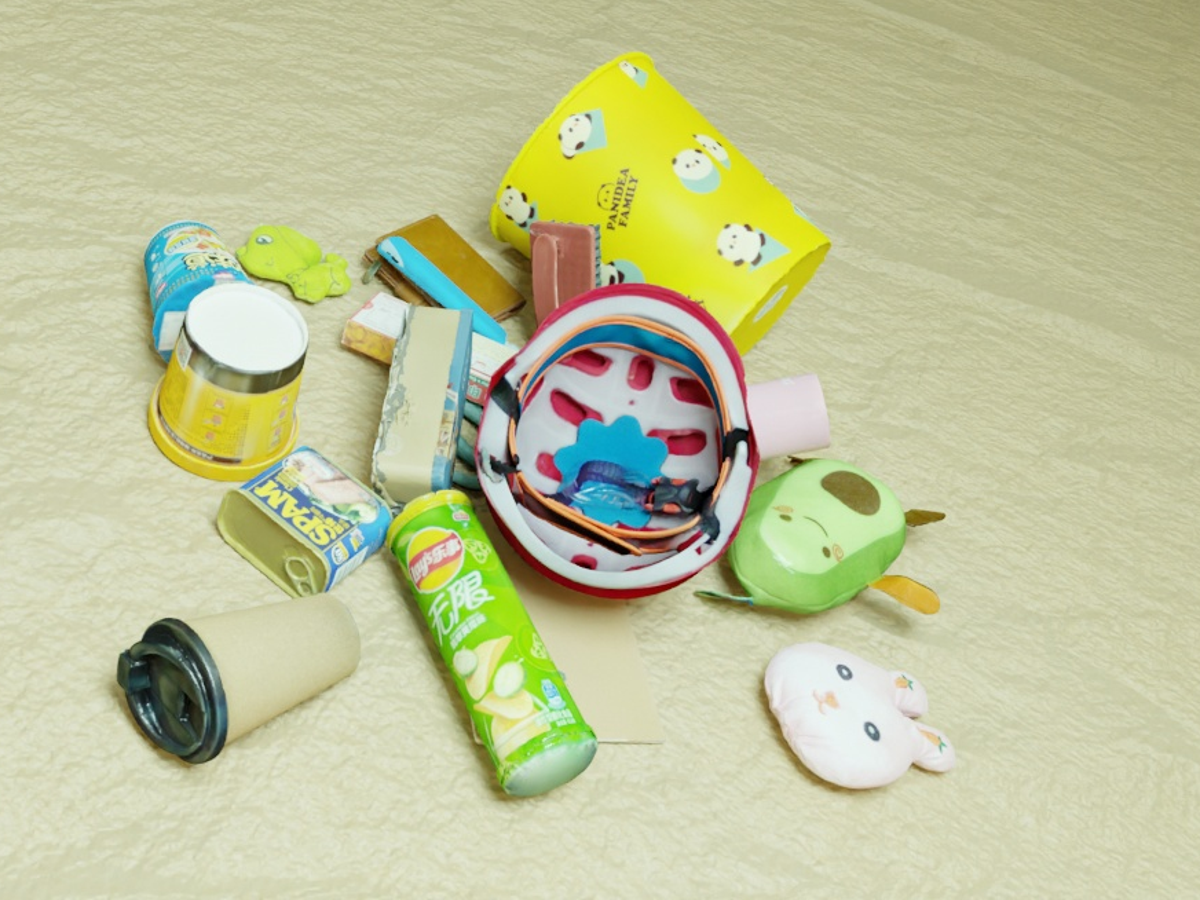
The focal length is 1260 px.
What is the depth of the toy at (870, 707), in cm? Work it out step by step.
Edges: (782, 737), (947, 738)
True span ≈ 12.6 cm
Span in the image = √((947 - 782)² + (738 - 737)²) = 165 px
Distance from the camera = focal length × true span / span in the image = 1260 × 12.6 / 165 = 96.2 cm
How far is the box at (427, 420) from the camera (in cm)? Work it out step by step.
Edges: (433, 307), (400, 510)
True span ≈ 16.3 cm
Span in the image = √((433 - 400)² + (510 - 307)²) = 206 px
Distance from the camera = focal length × true span / span in the image = 1260 × 16.3 / 206 = 99.7 cm
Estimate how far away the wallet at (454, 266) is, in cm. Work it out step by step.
Edges: (401, 226), (502, 320)
True span ≈ 13.1 cm
Span in the image = √((502 - 401)² + (320 - 226)²) = 138 px
Distance from the camera = focal length × true span / span in the image = 1260 × 13.1 / 138 = 119.6 cm
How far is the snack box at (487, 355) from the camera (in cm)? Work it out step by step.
Edges: (353, 314), (492, 373)
True span ≈ 13.4 cm
Span in the image = √((492 - 353)² + (373 - 314)²) = 151 px
Distance from the camera = focal length × true span / span in the image = 1260 × 13.4 / 151 = 111.8 cm
